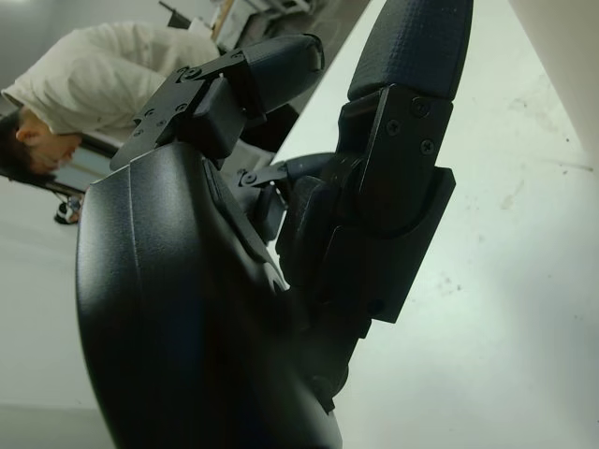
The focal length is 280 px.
What depth does the camera see the surface at (517, 423) at?
A: 0.095m
B: 0.065m
C: 0.141m
D: 0.044m
C
Which of the surface at (496, 36) and the surface at (30, 369) is the camera farther from?
A: the surface at (30, 369)
B: the surface at (496, 36)
A
Estimate the depth separation of the surface at (22, 401) relative to the surface at (534, 383).
A: 0.191m
B: 0.395m
C: 0.819m
C
Could you check which is nearer to the camera, the surface at (26, 386) or the surface at (582, 365)?
A: the surface at (582, 365)
B: the surface at (26, 386)
A
How far is the surface at (582, 365) to the surface at (496, 36)?
A: 0.119m
B: 0.996m
C: 0.241m
D: 0.490m
C
Estimate the real-world distance between the surface at (517, 423) and the surface at (22, 401).
A: 1.476m
B: 3.120m
A
